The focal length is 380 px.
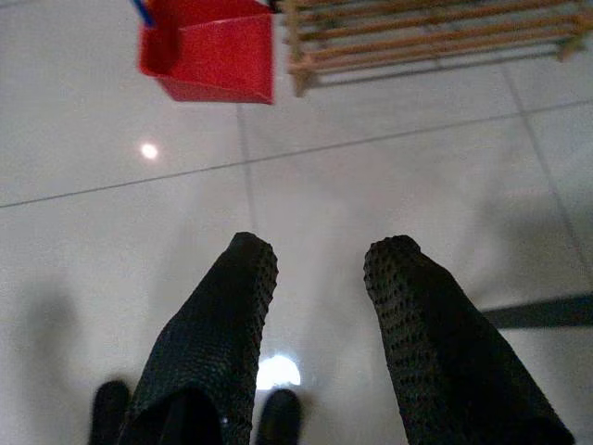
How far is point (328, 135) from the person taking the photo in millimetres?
705

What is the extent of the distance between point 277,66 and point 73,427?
72.9cm

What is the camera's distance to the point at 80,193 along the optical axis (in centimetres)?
71.8

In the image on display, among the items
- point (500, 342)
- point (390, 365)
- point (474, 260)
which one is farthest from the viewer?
point (474, 260)

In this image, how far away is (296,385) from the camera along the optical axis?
0.618 metres

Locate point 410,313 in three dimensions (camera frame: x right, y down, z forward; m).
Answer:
(0.022, 0.018, 0.072)

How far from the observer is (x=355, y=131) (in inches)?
27.77

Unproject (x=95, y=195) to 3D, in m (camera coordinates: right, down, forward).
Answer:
(-0.385, -0.045, 0.716)

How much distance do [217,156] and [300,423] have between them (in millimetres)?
483

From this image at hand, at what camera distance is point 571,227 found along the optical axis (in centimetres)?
65.0

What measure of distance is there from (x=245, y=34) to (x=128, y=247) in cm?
49.7

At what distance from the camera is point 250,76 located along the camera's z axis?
770 mm

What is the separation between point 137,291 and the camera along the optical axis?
0.650 metres

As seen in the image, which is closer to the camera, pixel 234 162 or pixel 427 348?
pixel 427 348

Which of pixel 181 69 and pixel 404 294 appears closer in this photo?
pixel 404 294

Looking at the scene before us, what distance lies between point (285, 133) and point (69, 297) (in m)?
0.490

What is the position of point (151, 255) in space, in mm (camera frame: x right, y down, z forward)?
(-259, 65, 666)

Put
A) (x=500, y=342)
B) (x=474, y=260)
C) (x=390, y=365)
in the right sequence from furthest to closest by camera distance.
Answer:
(x=474, y=260)
(x=390, y=365)
(x=500, y=342)

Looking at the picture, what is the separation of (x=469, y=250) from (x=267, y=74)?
1.674 feet

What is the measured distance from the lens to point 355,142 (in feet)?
2.297

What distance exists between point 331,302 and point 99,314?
40.1 cm

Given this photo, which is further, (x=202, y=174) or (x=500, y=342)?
(x=202, y=174)

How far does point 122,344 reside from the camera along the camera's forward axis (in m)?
0.630
